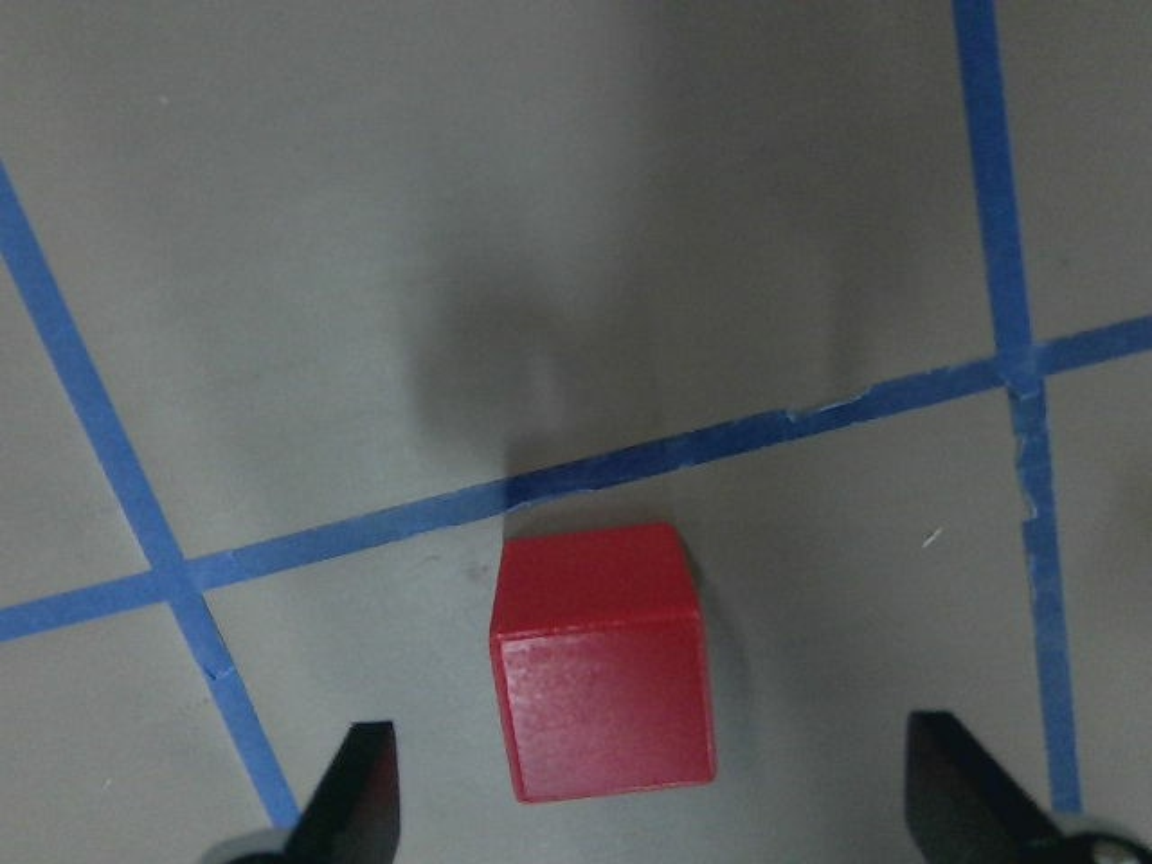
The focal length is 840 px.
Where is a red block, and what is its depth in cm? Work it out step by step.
Location: (598, 625)
Edge pixels: (585, 534), (614, 793)
Size in the image = √((614 − 585)² + (793 − 534)²) = 261 px
True size ≈ 6.5 cm
Distance from the camera = focal length × true size / size in the image = 840 × 6.5 / 261 = 20.9 cm
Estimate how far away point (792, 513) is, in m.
0.243
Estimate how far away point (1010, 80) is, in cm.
20.9
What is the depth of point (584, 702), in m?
0.198
